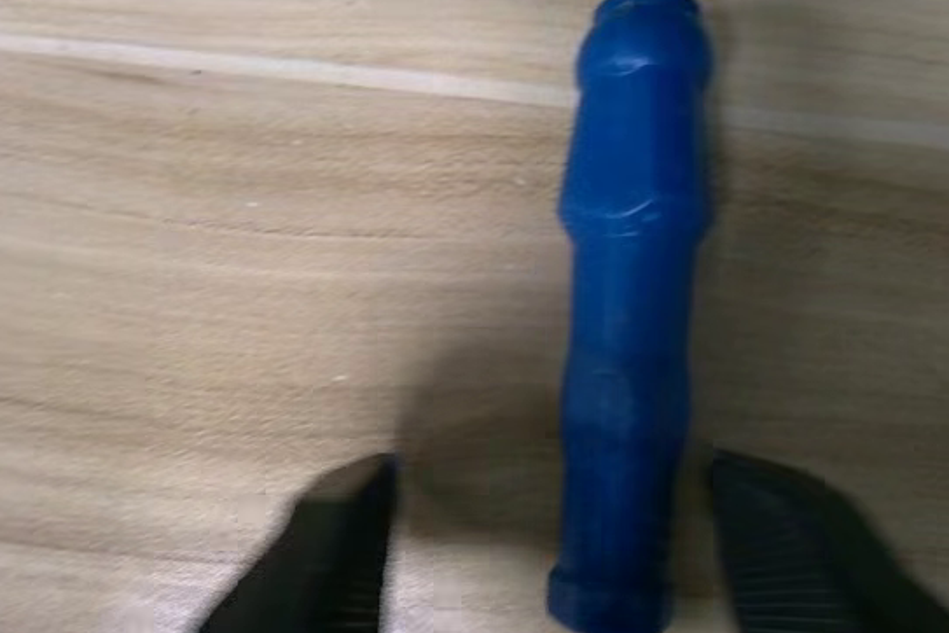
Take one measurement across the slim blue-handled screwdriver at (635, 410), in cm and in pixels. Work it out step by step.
Actual size ≈ 1.7 cm
Edge pixels: (564, 408), (689, 412)
Size in pixels = √((689 − 564)² + (412 − 408)²) = 125 px
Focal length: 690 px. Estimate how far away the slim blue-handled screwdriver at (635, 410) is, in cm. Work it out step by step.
Depth = focal length × actual size ÷ size in pixels = 690 × 1.7 ÷ 125 = 9.4 cm
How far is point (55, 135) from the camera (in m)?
0.106
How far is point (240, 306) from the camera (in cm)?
10.5
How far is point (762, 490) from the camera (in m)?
0.087
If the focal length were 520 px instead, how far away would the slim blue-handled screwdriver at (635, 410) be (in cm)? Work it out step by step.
Depth = focal length × actual size ÷ size in pixels = 520 × 1.7 ÷ 125 = 7.1 cm
